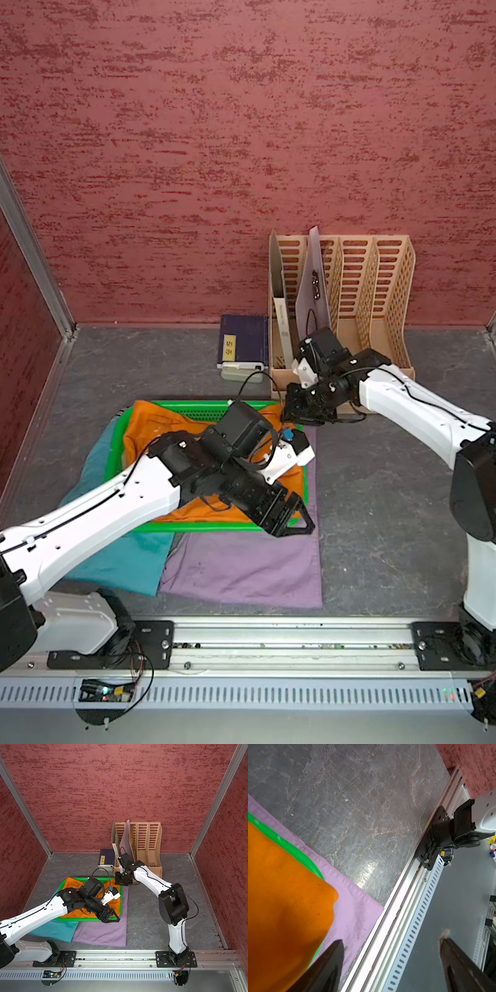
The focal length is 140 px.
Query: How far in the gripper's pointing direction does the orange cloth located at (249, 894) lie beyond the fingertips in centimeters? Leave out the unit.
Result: 0.8
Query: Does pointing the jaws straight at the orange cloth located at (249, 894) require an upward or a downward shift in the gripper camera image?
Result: up
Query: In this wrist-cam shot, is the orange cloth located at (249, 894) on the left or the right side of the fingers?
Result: left
